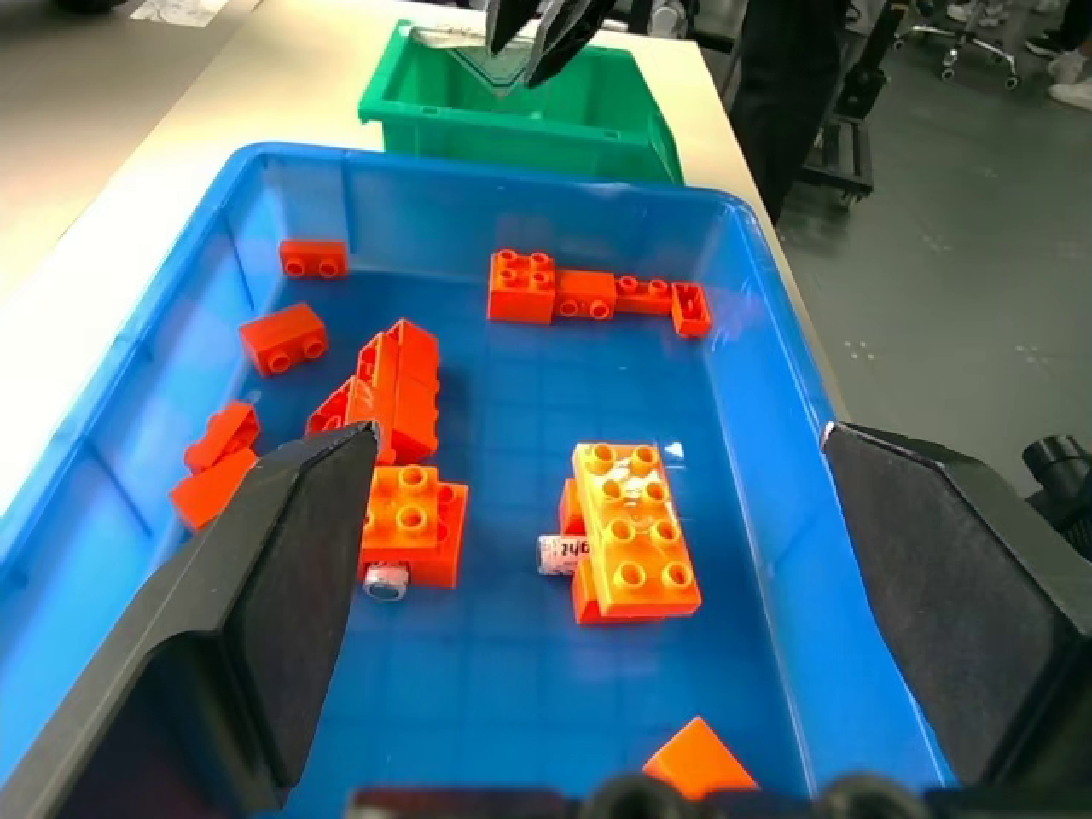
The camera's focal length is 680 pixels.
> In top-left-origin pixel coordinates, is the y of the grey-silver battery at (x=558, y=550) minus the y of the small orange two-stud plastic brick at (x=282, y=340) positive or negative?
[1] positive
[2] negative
1
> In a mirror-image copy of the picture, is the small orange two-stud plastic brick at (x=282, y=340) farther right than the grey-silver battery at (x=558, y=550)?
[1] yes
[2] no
1
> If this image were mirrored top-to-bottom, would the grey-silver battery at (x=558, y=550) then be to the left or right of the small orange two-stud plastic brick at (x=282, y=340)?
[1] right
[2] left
1
